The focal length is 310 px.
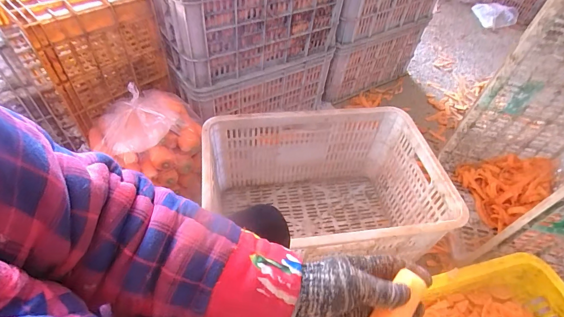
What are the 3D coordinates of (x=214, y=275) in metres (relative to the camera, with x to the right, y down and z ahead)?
(-0.059, 0.102, 0.272)

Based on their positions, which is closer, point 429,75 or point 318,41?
point 318,41

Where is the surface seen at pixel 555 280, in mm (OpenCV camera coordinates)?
(483, 215, 553)

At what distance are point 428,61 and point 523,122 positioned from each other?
0.749m

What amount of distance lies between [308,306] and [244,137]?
0.584 m

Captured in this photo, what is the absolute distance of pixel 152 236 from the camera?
0.269 metres

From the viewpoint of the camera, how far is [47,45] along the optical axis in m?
0.594

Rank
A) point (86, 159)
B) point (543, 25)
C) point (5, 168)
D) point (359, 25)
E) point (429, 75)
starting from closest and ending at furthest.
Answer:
point (5, 168), point (86, 159), point (543, 25), point (359, 25), point (429, 75)

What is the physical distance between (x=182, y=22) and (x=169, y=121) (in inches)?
9.00

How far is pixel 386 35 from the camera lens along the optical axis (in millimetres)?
1158

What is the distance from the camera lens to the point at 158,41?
2.534 ft

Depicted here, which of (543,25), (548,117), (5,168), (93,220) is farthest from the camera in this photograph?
(548,117)

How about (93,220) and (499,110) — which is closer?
(93,220)

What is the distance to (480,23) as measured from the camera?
1898 mm

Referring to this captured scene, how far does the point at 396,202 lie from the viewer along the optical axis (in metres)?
0.873

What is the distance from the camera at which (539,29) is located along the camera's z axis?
73.7cm

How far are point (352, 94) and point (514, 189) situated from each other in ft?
2.170

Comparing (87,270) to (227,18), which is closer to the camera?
(87,270)

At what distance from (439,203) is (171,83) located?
768 mm

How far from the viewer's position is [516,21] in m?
1.881

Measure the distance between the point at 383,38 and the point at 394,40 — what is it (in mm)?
77

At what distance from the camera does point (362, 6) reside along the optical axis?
3.306ft

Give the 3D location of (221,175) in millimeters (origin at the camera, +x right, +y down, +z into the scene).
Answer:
(-172, 48, 887)
